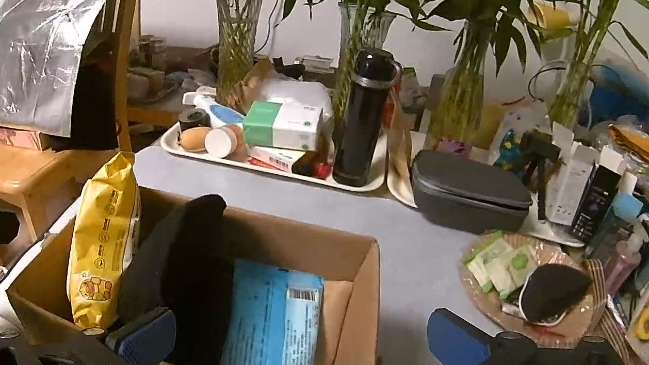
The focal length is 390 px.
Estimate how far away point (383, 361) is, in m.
0.408
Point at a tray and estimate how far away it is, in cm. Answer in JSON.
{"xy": [169, 139], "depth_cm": 71.3}
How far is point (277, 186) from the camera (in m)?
0.646
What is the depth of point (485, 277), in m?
0.499
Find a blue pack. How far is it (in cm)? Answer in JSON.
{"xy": [270, 345], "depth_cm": 27.9}
